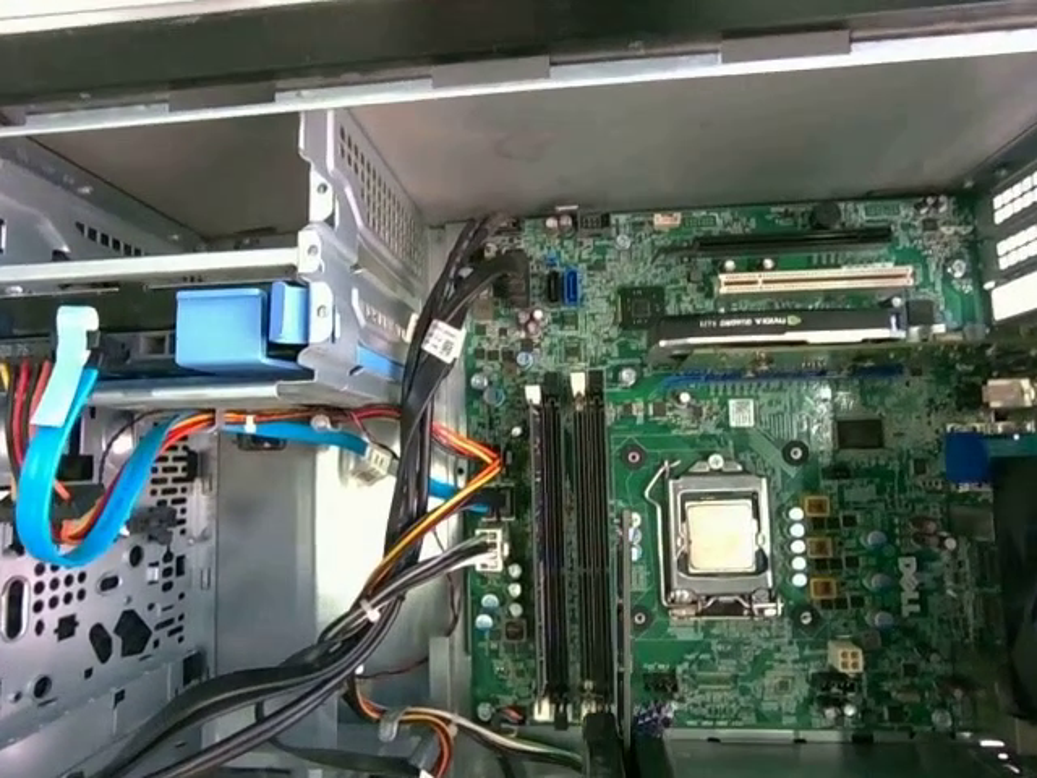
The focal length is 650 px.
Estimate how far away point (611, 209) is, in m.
0.315
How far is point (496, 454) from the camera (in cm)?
30.1
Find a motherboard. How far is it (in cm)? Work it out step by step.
Pixel: (733, 406)
Edges: (743, 208), (749, 730)
Size in pixels = sqrt((749 - 743)^2 + (730 - 208)^2) = 522 px
Real size ≈ 25.0 cm
Depth = focal length * real size / size in pixels = 650 * 25.0 / 522 = 31.1 cm
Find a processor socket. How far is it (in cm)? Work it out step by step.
Pixel: (715, 555)
Edges: (711, 474), (721, 616)
Size in pixels = sqrt((721 - 711)^2 + (616 - 474)^2) = 142 px
Real size ≈ 6.8 cm
Depth = focal length * real size / size in pixels = 650 * 6.8 / 142 = 31.1 cm
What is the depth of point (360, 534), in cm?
32.4
